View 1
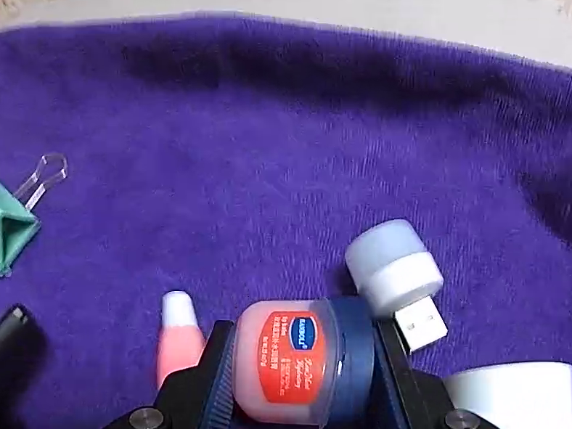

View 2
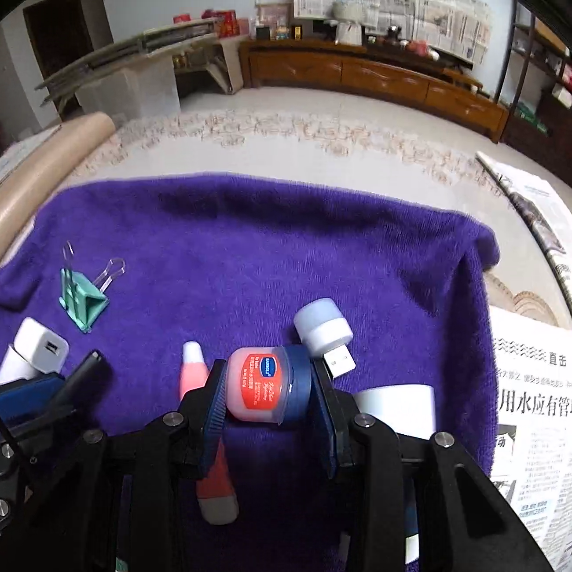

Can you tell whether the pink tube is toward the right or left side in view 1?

left

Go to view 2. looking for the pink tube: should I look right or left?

left

